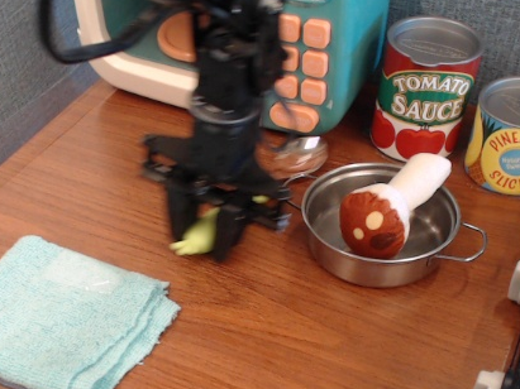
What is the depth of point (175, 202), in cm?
49.0
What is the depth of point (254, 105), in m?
0.445
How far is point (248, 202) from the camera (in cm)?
47.6
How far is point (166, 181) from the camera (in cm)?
48.3
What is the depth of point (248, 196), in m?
0.476
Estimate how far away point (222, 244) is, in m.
0.497
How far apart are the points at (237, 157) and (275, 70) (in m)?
0.057
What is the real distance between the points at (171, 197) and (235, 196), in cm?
4.2
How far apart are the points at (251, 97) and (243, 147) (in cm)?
3.5
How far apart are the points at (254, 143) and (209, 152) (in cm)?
4.4
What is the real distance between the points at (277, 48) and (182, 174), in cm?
10.2
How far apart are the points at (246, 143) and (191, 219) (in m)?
0.076
